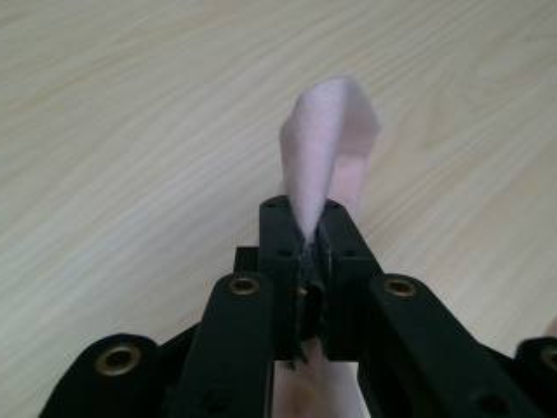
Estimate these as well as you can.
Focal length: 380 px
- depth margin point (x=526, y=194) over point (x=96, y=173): 41 millimetres
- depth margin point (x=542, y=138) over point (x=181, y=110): 38 millimetres
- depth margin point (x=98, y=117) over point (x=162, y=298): 37 millimetres
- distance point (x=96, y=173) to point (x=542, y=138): 306 millimetres
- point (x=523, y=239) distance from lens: 241 millimetres
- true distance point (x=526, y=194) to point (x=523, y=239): 35 millimetres
